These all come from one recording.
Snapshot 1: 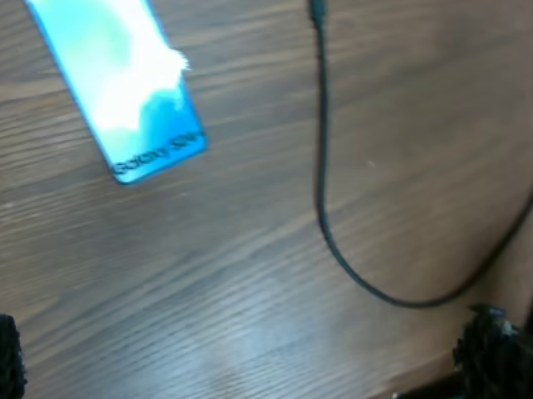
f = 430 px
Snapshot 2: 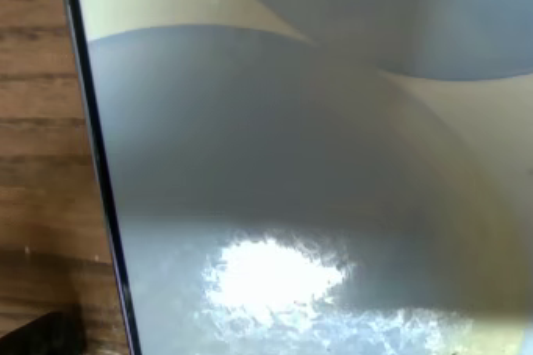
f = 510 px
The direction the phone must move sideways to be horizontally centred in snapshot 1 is right.
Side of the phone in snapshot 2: right.
